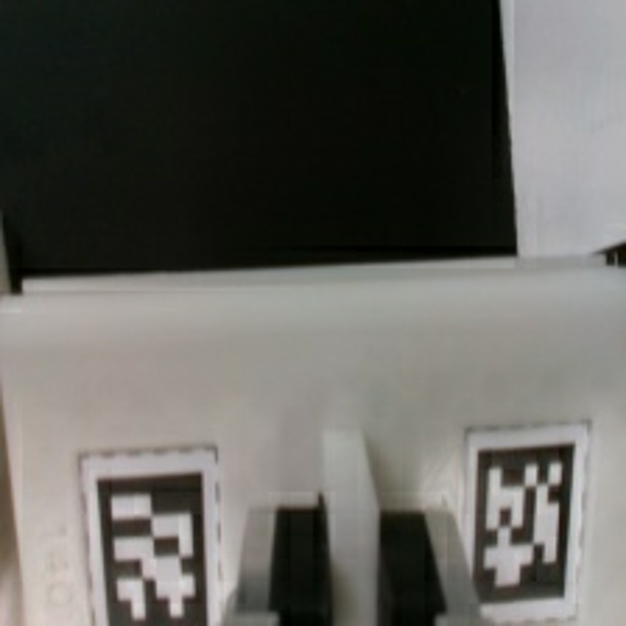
1. Please report the distance between the lens and the box located at column 308, row 364. Answer in cm. No need to be exact. Use a full sentence.
Looking through the camera, the box located at column 308, row 364 is about 7 centimetres away.
2. Compared with the surface at column 434, row 118, is the surface at column 515, row 387 farther from the camera?
No.
3. Guess how far the surface at column 403, row 32 is from the lens. Answer in cm. No need to be exact. Use a full sentence.
The distance from the camera to the surface at column 403, row 32 comes out to 14 centimetres.
4. Please report the distance between the lens and the surface at column 420, row 412. Answer in cm. No need to be exact. Use a full sentence.
Judging by eye, the surface at column 420, row 412 is 8 centimetres from the camera.
5. depth from camera for the surface at column 269, row 74
Answer in cm. No need to be exact. Use a full sentence.
Seen from the camera, the surface at column 269, row 74 lies at a depth of 14 centimetres.
